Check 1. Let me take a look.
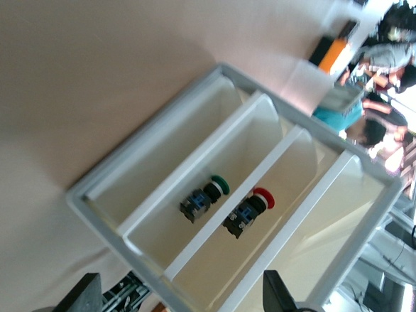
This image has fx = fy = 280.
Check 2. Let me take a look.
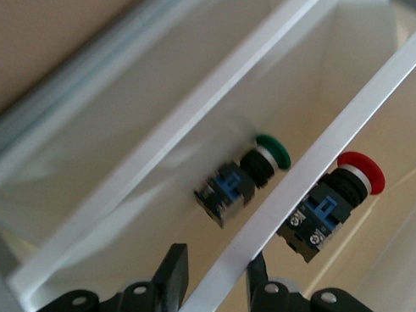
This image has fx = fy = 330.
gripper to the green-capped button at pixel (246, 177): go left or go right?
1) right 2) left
1
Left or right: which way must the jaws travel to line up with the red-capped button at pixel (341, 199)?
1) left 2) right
2
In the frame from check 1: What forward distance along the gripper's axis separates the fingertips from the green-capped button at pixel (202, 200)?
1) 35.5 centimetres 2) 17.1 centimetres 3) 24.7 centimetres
3
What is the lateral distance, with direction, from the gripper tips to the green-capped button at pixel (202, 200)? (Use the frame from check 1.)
1.2 centimetres right
